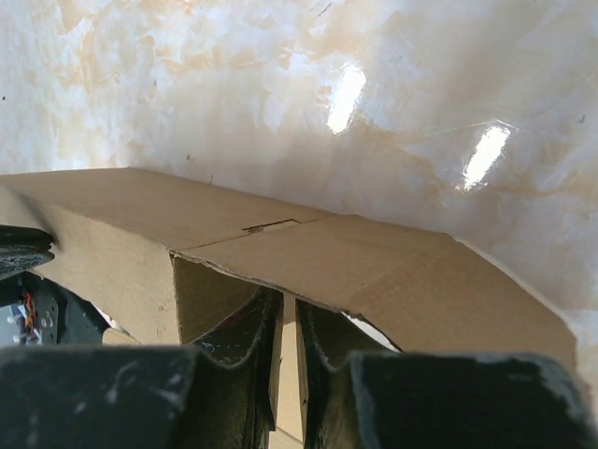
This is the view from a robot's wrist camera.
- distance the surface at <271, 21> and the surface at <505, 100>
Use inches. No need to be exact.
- Looks like 4 in.
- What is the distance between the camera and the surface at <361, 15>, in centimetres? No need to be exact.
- I'd say 15 cm.
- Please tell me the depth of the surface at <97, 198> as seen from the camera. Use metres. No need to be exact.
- About 0.16 m.
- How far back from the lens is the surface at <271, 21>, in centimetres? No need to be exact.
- It's about 17 cm away.
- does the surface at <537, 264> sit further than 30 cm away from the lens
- Nope.
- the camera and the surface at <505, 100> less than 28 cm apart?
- Yep.
